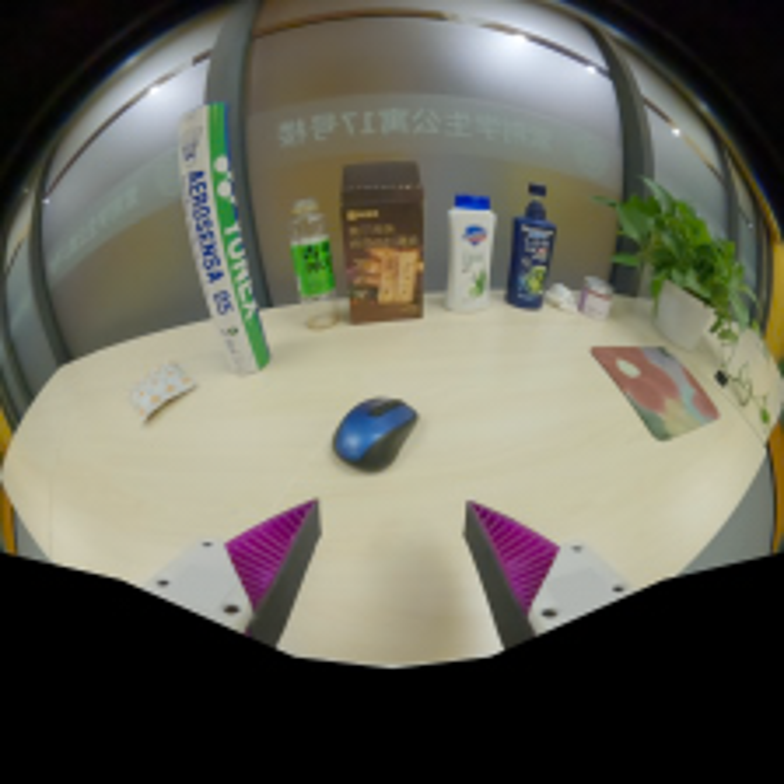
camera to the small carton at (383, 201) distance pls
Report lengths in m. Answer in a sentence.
The z-distance from the camera to the small carton at (383, 201) is 0.364 metres.
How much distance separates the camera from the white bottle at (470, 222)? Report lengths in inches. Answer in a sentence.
Seen from the camera, the white bottle at (470, 222) lies at a depth of 16.0 inches.
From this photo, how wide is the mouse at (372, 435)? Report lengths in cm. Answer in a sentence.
The mouse at (372, 435) measures 5.4 centimetres across.
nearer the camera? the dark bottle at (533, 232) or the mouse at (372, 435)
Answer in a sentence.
Of the dark bottle at (533, 232) and the mouse at (372, 435), the camera is closer to the mouse.
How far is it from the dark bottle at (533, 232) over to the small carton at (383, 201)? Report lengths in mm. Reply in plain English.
Straight-line distance, the dark bottle at (533, 232) to the small carton at (383, 201): 255 millimetres.
